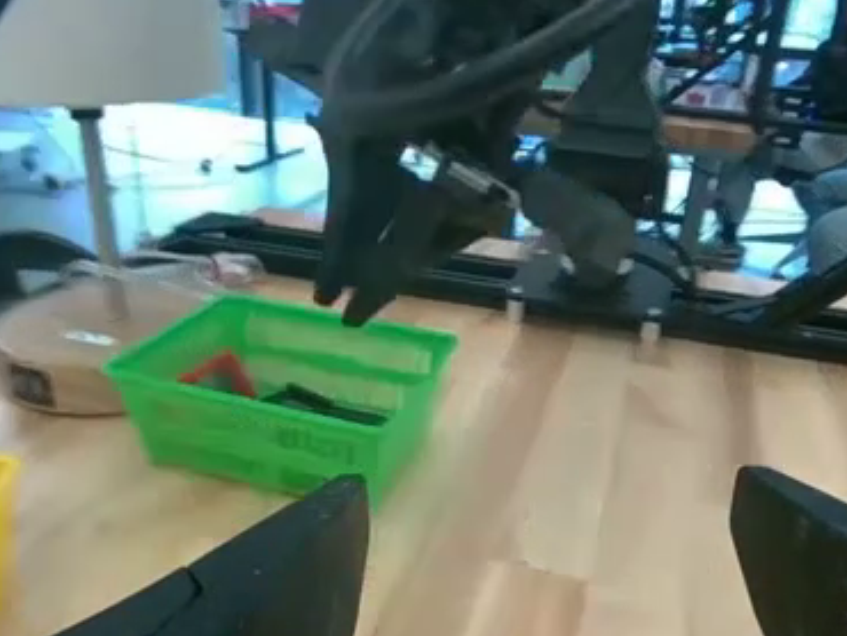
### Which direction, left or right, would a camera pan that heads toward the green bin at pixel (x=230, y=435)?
Left

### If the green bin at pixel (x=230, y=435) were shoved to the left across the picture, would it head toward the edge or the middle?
The edge

